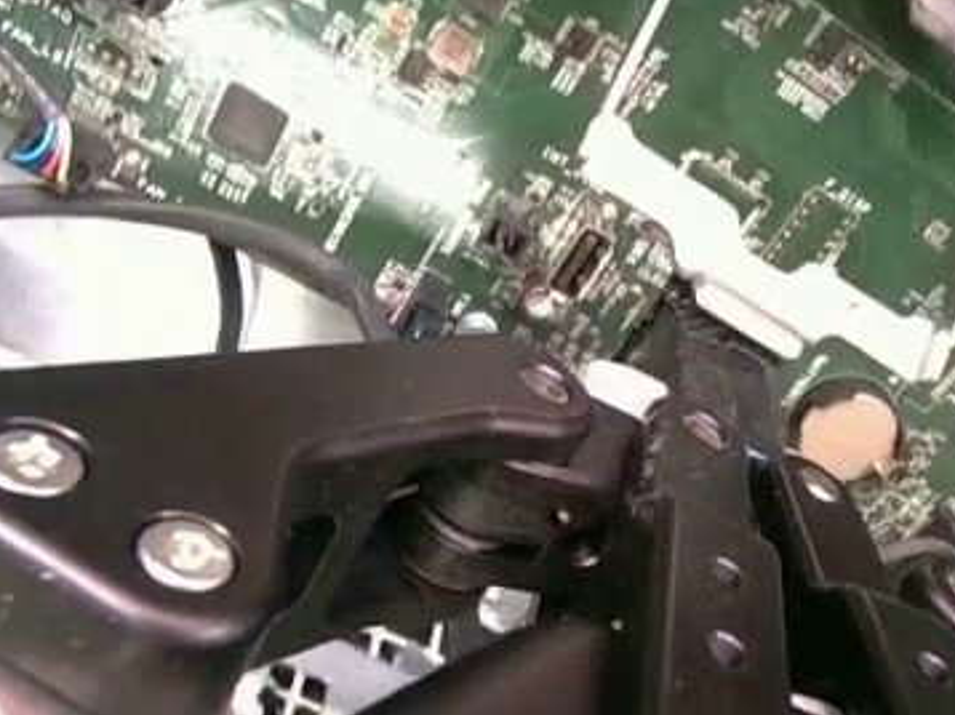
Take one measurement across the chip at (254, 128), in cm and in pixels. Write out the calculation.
Actual size ~ 1.1 cm
Endpoints: (217, 110), (279, 141)
Size in the image = sqrt((279 - 217)**2 + (141 - 110)**2) = 69 px
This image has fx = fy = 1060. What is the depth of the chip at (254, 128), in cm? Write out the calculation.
Distance from the camera = focal length * actual size / size in the image = 1060 * 1.1 / 69 = 16.9 cm
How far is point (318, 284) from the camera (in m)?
0.181
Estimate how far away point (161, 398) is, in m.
0.082
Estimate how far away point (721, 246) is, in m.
0.138
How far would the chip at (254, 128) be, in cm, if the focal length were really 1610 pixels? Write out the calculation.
Distance from the camera = focal length * actual size / size in the image = 1610 * 1.1 / 69 = 25.7 cm
